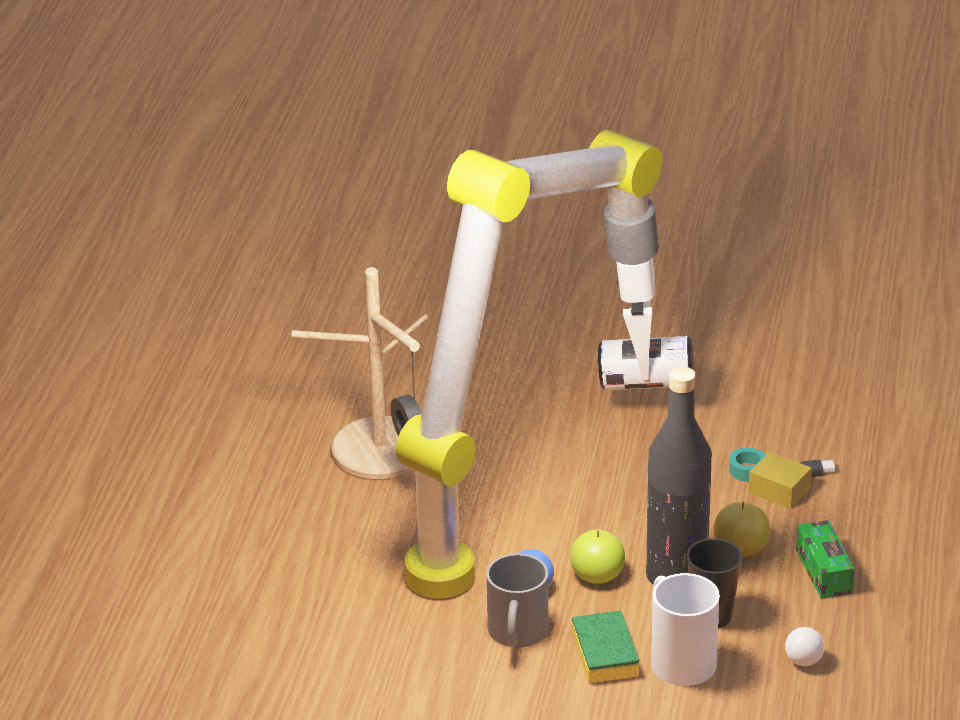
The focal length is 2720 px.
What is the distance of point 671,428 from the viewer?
10.568ft

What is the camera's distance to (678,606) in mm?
3219

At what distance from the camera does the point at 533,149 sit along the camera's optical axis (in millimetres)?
4225

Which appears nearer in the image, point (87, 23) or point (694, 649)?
point (694, 649)

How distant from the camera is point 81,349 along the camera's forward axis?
3.79m

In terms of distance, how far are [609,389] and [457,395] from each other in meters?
0.43

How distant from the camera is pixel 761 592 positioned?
333.1 cm

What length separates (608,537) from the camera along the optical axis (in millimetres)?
3328

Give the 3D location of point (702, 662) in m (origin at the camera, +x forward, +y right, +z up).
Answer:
(3.178, 0.260, -0.354)

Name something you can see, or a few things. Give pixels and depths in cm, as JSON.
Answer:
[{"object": "can", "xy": [626, 366], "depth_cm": 355.8}, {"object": "block", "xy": [780, 480], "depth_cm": 345.9}]

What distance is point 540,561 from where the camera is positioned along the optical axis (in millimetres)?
3254

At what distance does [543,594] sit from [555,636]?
0.07m

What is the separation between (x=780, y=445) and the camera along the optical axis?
3.58 metres

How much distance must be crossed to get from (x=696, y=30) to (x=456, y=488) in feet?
4.91

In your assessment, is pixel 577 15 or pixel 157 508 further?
pixel 577 15

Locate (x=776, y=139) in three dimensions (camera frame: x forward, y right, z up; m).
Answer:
(4.236, 0.462, 0.344)

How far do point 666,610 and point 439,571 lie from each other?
322mm

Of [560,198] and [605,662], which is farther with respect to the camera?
[560,198]
